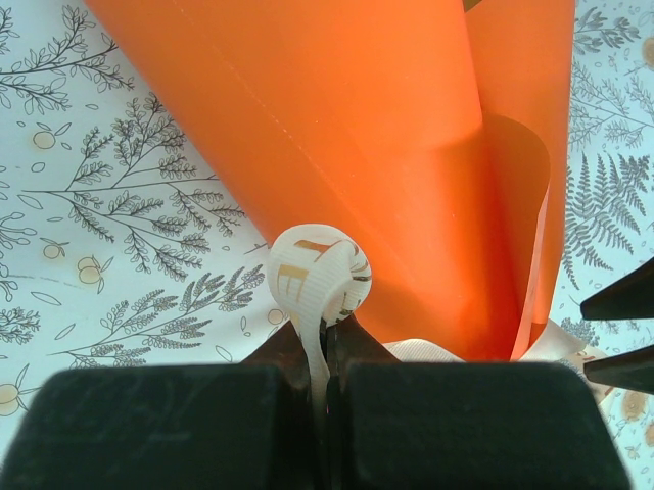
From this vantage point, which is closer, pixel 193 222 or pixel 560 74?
pixel 560 74

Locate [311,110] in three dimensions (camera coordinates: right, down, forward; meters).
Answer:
(-0.005, -0.053, 0.157)

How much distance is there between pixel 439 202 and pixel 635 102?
0.991 feet

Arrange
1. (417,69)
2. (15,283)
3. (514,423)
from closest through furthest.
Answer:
(514,423) → (417,69) → (15,283)

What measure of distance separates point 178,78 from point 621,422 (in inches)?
16.47

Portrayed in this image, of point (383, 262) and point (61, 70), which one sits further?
point (61, 70)

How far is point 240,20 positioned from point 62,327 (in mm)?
166

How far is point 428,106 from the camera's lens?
0.161 m

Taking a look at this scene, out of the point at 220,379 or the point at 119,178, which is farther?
the point at 119,178

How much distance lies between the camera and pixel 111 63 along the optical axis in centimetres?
20.6

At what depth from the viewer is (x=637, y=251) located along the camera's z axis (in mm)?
344

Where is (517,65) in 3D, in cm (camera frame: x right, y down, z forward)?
(8.4, -7.8, 17.1)

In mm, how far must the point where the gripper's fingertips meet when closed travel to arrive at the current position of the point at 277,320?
93

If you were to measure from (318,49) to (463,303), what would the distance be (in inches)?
4.94

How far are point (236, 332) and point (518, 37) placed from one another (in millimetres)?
199

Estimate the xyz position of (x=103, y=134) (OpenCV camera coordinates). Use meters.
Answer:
(-0.113, -0.057, 0.204)

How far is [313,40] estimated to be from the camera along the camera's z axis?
15.1 cm

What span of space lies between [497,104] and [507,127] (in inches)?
0.43

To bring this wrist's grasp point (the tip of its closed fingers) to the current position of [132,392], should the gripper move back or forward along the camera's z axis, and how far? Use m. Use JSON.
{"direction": "back", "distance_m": 0.117}

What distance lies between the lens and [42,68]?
0.195 m

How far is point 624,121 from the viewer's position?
0.342 meters

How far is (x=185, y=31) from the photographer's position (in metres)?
0.161

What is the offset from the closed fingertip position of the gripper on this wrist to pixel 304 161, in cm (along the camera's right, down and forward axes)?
(-0.9, -5.3, 1.4)

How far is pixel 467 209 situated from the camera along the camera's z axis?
0.587 feet

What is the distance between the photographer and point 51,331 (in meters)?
0.195

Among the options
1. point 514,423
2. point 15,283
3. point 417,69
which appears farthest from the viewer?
point 15,283

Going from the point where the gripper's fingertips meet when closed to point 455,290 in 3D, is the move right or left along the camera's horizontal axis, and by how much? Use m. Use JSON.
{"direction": "right", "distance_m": 0.059}
